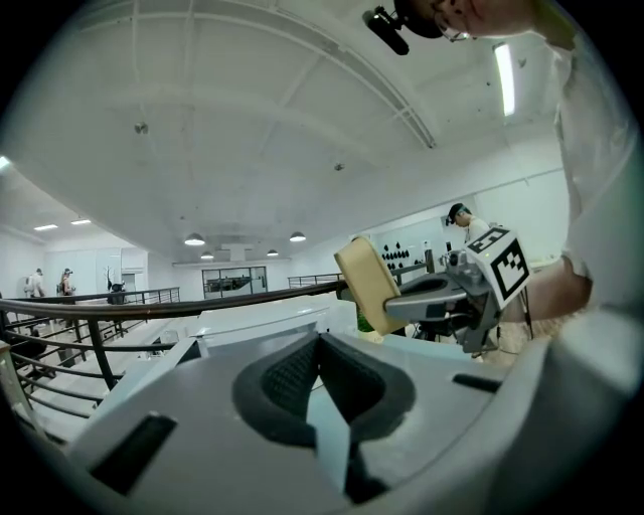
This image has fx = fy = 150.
**Compute the depth difference, the spot at pixel (388, 263) minus the spot at pixel (342, 174). (Unit: meters) Number only.**
1.88

**Tell me how far it is between the spot at pixel (342, 174) and the spot at pixel (388, 263). (Unit: meters) Number only.**
3.76

**Checking: how far is the spot at pixel (216, 246) from my camera right now? (Unit: meters) Number only.**
5.66

